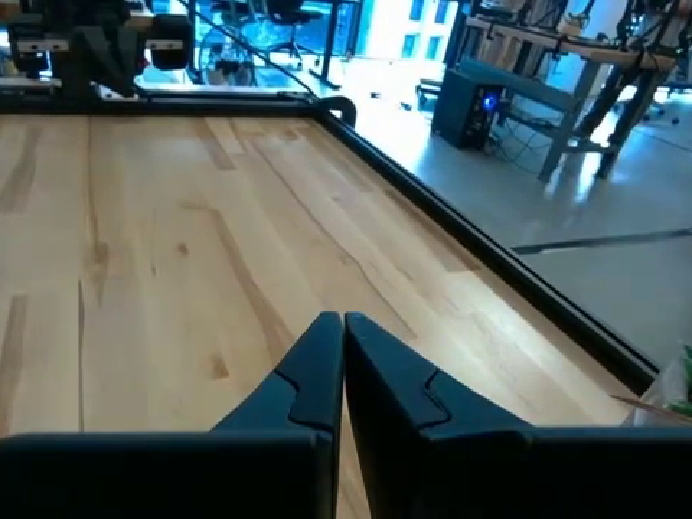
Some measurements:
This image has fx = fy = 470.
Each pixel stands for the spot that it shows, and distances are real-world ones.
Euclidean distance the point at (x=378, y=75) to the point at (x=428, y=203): 453.9 centimeters
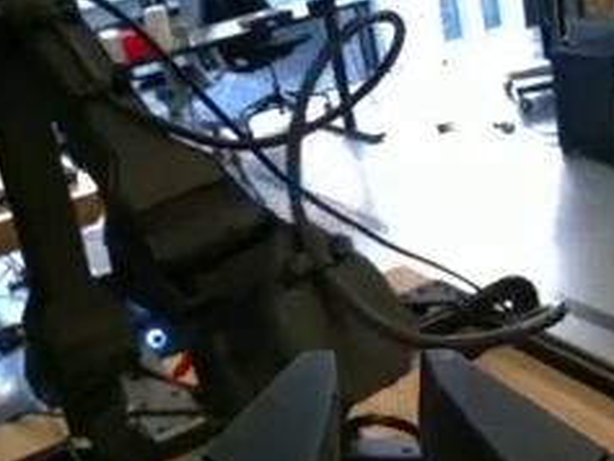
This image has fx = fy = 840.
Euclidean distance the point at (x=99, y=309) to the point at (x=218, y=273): 30.3 centimeters
